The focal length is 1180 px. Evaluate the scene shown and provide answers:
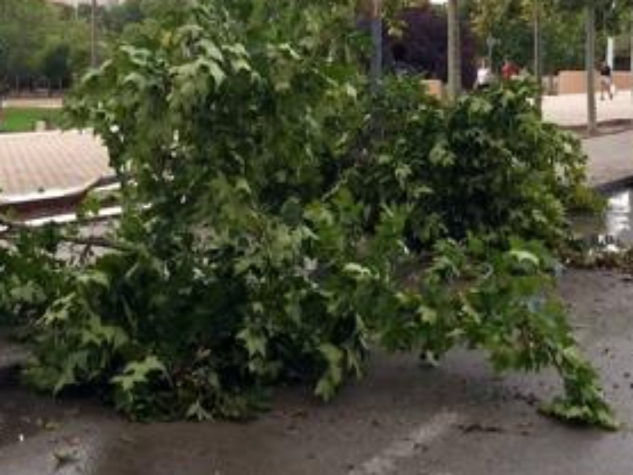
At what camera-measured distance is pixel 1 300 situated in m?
6.41

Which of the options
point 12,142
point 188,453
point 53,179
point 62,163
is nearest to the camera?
point 188,453

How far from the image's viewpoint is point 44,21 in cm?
7439

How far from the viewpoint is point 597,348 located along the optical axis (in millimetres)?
6960

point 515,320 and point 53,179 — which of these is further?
point 53,179

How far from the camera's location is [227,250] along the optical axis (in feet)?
19.5

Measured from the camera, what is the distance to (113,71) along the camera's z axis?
559cm

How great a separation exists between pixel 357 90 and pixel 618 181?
1000 cm

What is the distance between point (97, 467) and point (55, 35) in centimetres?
7095

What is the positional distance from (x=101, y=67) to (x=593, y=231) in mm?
7016

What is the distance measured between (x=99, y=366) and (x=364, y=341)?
52.5 inches

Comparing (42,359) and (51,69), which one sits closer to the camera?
(42,359)

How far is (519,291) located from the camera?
5771mm

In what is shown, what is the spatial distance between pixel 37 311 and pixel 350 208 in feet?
6.00

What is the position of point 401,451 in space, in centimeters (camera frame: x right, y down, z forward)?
(35, 89, 509)

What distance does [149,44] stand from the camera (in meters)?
5.72

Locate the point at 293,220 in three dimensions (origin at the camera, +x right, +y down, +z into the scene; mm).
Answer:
(-118, -87, 5991)

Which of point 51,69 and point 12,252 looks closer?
point 12,252

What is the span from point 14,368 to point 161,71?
174cm

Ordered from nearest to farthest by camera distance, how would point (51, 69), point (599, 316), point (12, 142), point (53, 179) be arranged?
point (599, 316) → point (53, 179) → point (12, 142) → point (51, 69)

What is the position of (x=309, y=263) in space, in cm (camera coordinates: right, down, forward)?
(-4, 13, 607)

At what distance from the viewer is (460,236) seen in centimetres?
967

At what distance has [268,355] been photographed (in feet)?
19.6
